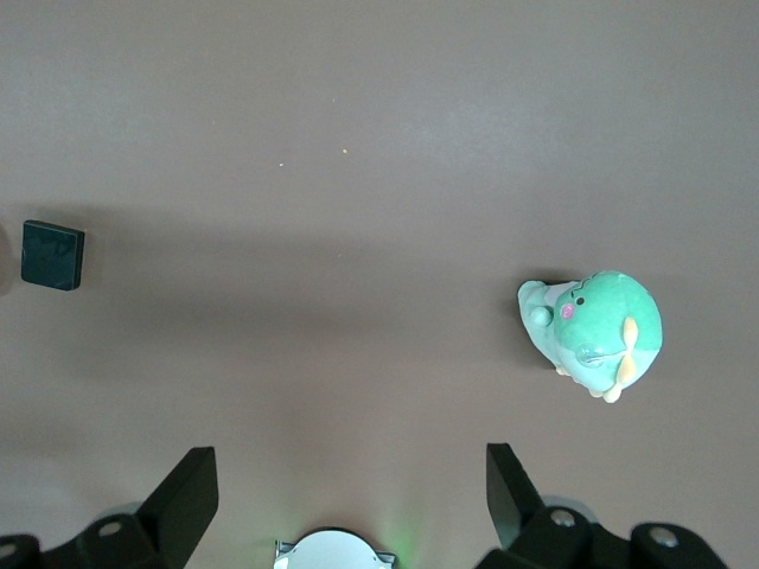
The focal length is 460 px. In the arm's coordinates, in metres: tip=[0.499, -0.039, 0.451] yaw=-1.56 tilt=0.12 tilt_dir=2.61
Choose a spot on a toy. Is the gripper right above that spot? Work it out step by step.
Toy: pixel (597, 325)
Where the gripper would land: (391, 257)
Gap right in the image ≈ 0.206 m
Gap up in the image ≈ -0.042 m
Image right, in the arm's axes = (cos(yaw), sin(yaw)) = (cos(-1.56), sin(-1.56)) = (0.011, -1.000)
Image up, in the arm's axes = (-sin(yaw), cos(yaw)) = (1.000, 0.011)
Move = gap right × image right + gap up × image up = 0.206 × (0.011, -1.000) + (-0.042) × (1.000, 0.011) = (-0.040, -0.206) m
Target = tip + move = (0.499, -0.039) + (-0.040, -0.206) = (0.459, -0.245) m
Length of the move = √((-0.040)² + (-0.206)²) = 0.210 m
Lined up (within 0.02 m)? 0.210 ≥ 0.02, so no
